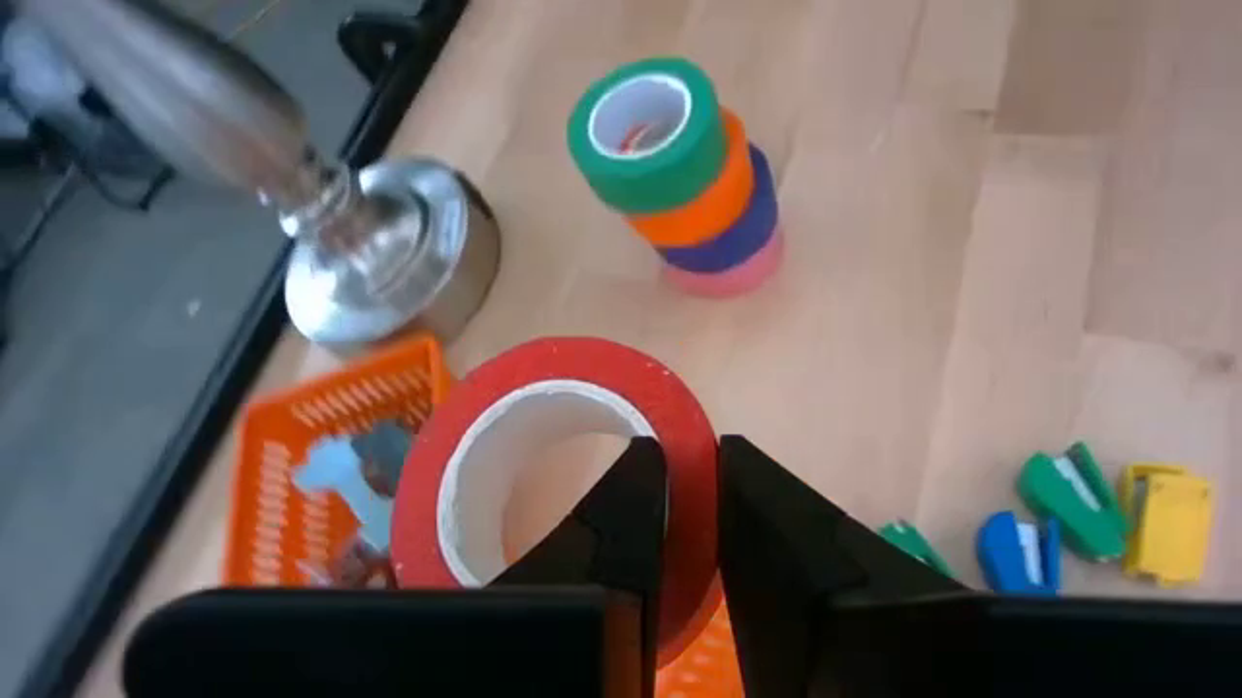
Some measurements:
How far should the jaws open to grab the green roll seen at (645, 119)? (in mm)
about 56 mm
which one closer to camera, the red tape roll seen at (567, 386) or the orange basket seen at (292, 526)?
the red tape roll
